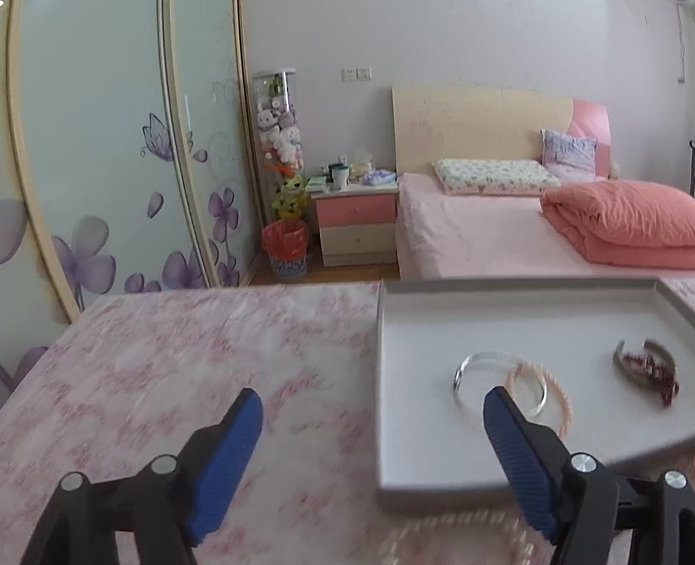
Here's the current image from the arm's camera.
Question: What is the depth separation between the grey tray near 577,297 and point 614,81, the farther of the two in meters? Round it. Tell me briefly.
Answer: Point 614,81 sits 1.3 meters further back.

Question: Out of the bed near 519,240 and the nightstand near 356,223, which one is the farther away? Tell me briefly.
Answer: The nightstand, by depth.

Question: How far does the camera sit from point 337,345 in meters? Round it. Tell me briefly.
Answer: Around 0.3 meters.

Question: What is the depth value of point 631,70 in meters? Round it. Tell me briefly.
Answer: 1.5 meters.

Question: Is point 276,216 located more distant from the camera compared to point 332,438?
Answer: Yep

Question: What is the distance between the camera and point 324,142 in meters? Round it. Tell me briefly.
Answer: Estimated at 2.0 meters.

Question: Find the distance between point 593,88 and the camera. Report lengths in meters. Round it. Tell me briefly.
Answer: Somewhere near 1.7 meters.

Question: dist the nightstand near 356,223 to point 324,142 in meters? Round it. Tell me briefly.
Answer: 0.6 meters

